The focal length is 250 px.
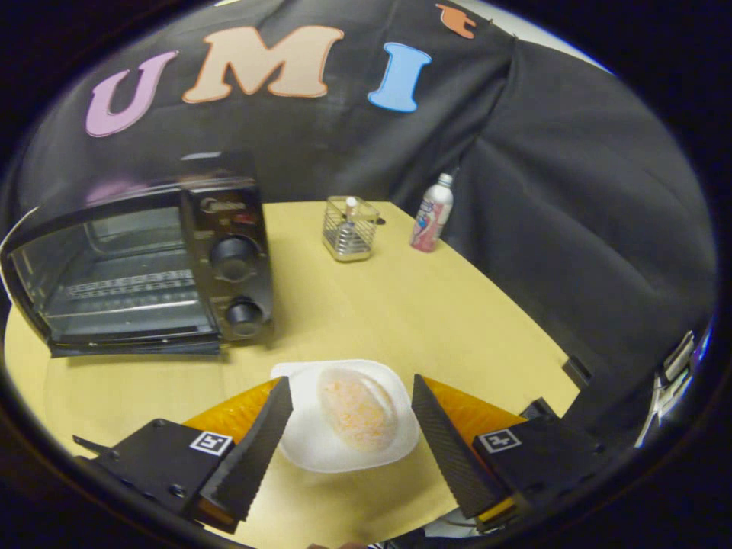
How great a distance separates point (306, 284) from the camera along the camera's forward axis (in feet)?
1.184

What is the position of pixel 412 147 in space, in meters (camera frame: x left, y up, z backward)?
(-0.143, 0.440, -0.654)

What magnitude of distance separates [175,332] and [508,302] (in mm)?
515

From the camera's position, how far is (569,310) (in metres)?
0.601

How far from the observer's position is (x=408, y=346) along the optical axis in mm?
294

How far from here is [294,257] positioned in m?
0.419

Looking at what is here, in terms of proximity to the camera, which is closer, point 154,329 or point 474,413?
point 474,413

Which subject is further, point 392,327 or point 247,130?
point 247,130

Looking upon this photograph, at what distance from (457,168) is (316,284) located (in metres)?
0.756

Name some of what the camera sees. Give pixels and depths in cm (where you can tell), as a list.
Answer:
- black toaster oven [146, 266]
- small wire basket [348, 229]
- white dish [322, 447]: 16.2 cm
- wooden table [397, 313]: 34.3 cm

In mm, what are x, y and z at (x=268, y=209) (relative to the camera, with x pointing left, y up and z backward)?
(247, 194, -587)

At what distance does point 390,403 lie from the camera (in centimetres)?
20.9

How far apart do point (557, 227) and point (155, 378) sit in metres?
0.968

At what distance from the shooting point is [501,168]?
2.250 ft

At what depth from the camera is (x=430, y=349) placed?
0.295 metres

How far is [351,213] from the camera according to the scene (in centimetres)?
38.6

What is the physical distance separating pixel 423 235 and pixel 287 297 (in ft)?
1.014

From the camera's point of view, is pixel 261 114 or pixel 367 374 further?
pixel 261 114
